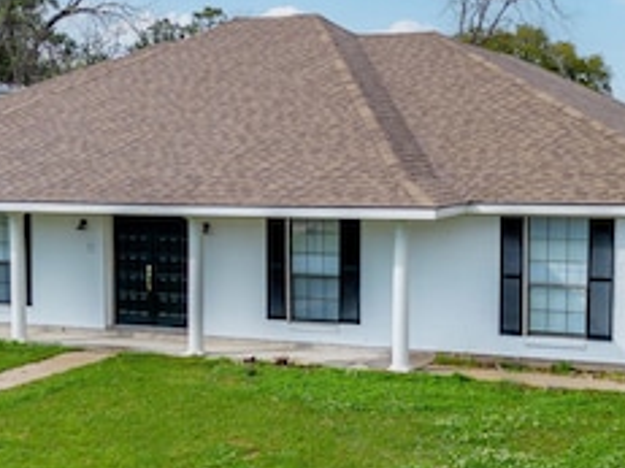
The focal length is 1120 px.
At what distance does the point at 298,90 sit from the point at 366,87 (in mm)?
1119

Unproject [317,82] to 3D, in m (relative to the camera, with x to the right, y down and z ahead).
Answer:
(0.09, -2.52, 18.70)

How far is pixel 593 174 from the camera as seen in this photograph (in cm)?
1476

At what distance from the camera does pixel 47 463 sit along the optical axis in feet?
32.7

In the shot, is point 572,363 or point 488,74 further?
point 488,74

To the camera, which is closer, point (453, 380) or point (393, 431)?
point (393, 431)

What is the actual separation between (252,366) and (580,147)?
550 cm

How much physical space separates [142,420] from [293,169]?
5245 millimetres

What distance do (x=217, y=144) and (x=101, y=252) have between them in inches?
98.6

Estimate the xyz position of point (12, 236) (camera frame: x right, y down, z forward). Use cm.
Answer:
(-448, 4, 1664)

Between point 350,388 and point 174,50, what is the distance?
32.9 ft

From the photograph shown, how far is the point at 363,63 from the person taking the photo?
2014 centimetres

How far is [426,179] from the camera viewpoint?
15046 mm

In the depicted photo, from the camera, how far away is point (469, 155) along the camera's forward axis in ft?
52.9

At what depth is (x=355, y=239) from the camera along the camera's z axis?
15785 mm

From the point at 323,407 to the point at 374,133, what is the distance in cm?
542

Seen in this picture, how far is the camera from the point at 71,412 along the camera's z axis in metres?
12.1

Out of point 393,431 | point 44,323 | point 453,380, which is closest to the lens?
point 393,431

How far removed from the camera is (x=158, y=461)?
10067 millimetres

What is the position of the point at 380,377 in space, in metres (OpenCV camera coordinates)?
(0.85, 1.80, 14.01)

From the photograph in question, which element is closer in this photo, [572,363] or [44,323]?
[572,363]

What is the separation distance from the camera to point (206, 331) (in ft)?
55.2

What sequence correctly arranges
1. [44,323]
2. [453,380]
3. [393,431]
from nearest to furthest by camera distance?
[393,431]
[453,380]
[44,323]
